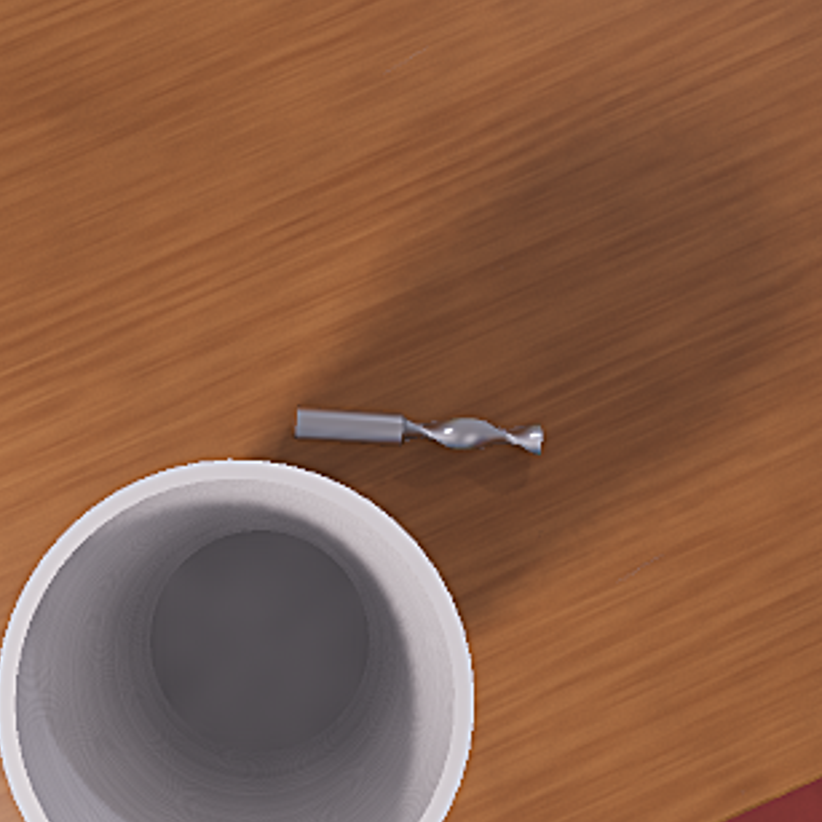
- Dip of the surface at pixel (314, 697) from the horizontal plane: 0 degrees
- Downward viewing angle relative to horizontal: 81 degrees
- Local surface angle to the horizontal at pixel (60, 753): 89 degrees
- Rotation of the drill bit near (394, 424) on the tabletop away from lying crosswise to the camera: 3 degrees
